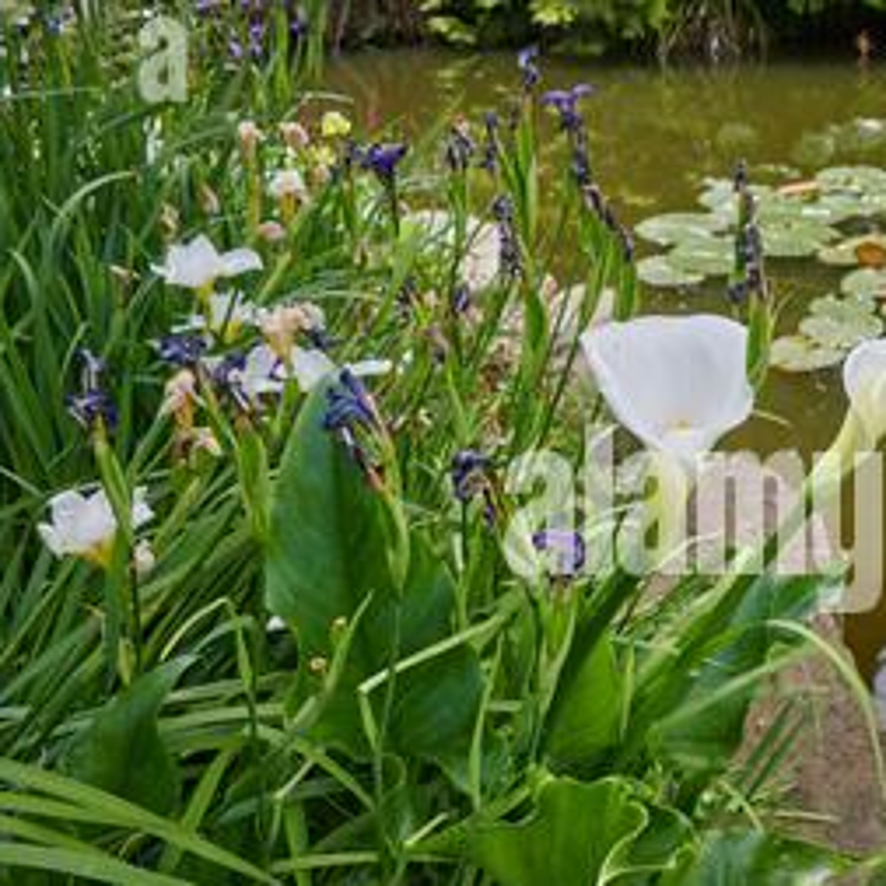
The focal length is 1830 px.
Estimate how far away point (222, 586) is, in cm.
126.9
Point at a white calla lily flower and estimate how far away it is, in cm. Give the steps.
Pixel: (674, 397)
Edge pixels: (667, 316), (681, 544)
Size in pixels = sqrt((681 - 667)^2 + (544 - 316)^2) = 228 px
Actual size: about 12.6 cm
Depth = focal length * actual size / size in pixels = 1830 * 12.6 / 228 = 101.1 cm
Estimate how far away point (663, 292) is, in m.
3.307
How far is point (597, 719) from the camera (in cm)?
119.9
